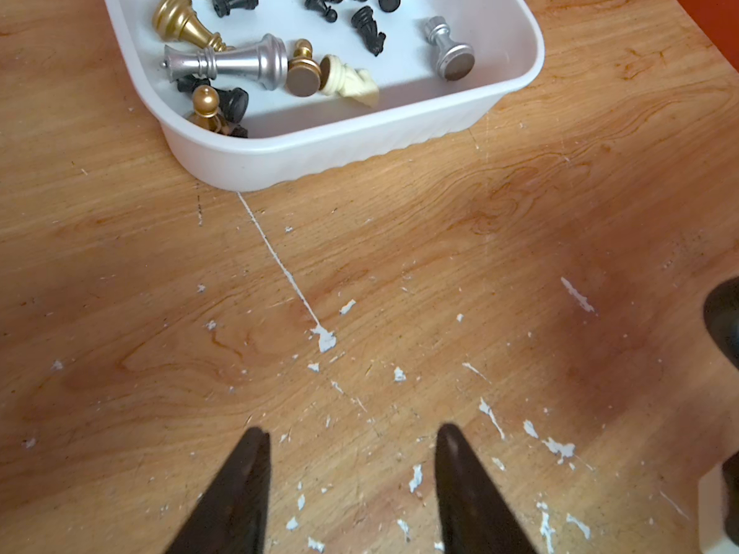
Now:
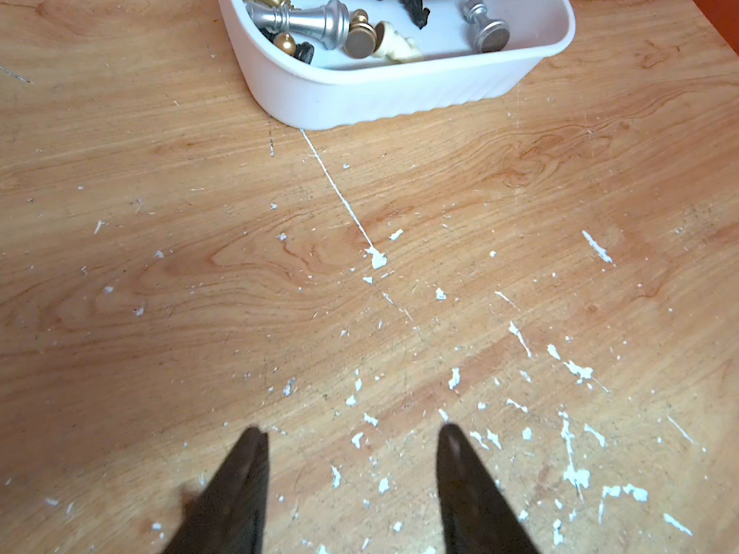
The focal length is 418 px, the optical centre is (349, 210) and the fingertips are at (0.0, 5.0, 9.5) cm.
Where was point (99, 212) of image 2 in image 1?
out of view
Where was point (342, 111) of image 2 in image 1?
[277, 172]
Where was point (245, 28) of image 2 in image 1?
[146, 99]
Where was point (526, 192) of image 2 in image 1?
[498, 238]
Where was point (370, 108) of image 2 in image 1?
[312, 164]
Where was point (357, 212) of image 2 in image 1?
[302, 284]
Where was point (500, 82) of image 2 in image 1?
[465, 117]
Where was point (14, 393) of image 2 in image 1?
out of view
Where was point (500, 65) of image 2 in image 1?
[461, 106]
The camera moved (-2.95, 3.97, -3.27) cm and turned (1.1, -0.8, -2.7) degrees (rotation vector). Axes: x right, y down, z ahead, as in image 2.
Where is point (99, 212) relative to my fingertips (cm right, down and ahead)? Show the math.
Same point in image 1: out of view, so can't triangulate
Depth by eye ≈ 21.4 cm
Right of the camera = (x - centre x) * depth / focal length = (99 - 349) * 21.4 / 418 = -12.8 cm
Down from the camera = (y - centre y) * depth / focal length = (212 - 210) * 21.4 / 418 = 0.1 cm
From the fingertips = (right, down, depth) - fingertips = (-12.8, 0.1, 21.4) - (0.0, 5.0, 9.5) = (-12.8, -4.9, 11.9) cm
If I closed now, would that point be between the fingertips? no
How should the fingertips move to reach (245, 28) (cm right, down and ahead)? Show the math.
Same point in image 1: (146, 99)
Lens distortion: small
Without the rotation = (146, 99) rotated by (-1.1, 0.8, 2.7) degrees = (159, 99)
Shift in x = 159 - 245 = -86 px
Pixels from centre = 159 - 349 = -190 px
Depth = (focal length * move right - pixels from centre * move ahead) / shift = (418 * (-2.95) - (-190) * (-3.27)) / (-86) = (-1233.1 - 621.3) / (-86) = -1854.4 / (-86) = 21.6 cm
Right of the camera ≈ -5.4 cm
Down from the camera ≈ -8.7 cm
From the fingertips = (right, down, depth) - fingertips = (-5.4, -8.7, 21.6) - (0.0, 5.0, 9.5) = (-5.4, -13.7, 12.1) cm
If I closed now, would that point be between the fingertips? no
